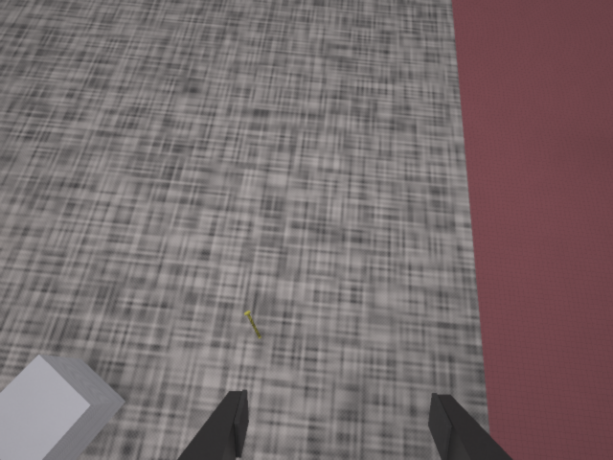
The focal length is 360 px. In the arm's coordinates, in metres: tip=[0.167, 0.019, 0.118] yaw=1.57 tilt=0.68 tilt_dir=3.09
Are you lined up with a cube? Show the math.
Cube: at (54, 409)
Where the gripper would land if lowered vertically: (314, 393)
Gap right in the picture ≈ -0.180 m
Gap up in the picture ≈ -0.011 m
Picture right, in the arm's axes = (cos(yaw), sin(yaw)) = (cos(1.57), sin(1.57)) = (0.001, 1.000)
Picture up, in the arm's axes = (-sin(yaw), cos(yaw)) = (-1.000, 0.001)
Move = gap right * picture right + gap up * picture up = -0.180 * (0.001, 1.000) + (-0.011) * (-1.000, 0.001) = (0.011, -0.180) m
Goal = tip + move = (0.167, 0.019) + (0.011, -0.180) = (0.178, -0.161) m
Distance to move = sqrt(0.011^2 + (-0.180)^2) = 0.180 m
Lined up (within 0.02 m)? 0.180 >= 0.02, so no
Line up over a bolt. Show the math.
Bolt: at (253, 324)
Where the gripper would land if lowered vertically: (314, 393)
Gap right in the picture ≈ -0.055 m
Gap up in the picture ≈ 0.056 m
Picture right, in the arm's axes = (cos(yaw), sin(yaw)) = (cos(1.57), sin(1.57)) = (0.001, 1.000)
Picture up, in the arm's axes = (-sin(yaw), cos(yaw)) = (-1.000, 0.001)
Move = gap right * picture right + gap up * picture up = -0.055 * (0.001, 1.000) + 0.056 * (-1.000, 0.001) = (-0.056, -0.055) m
Goal = tip + move = (0.167, 0.019) + (-0.056, -0.055) = (0.111, -0.036) m
Distance to move = sqrt((-0.056)^2 + (-0.055)^2) = 0.078 m
Lined up before the move (within 0.02 m)? 0.078 >= 0.02, so no
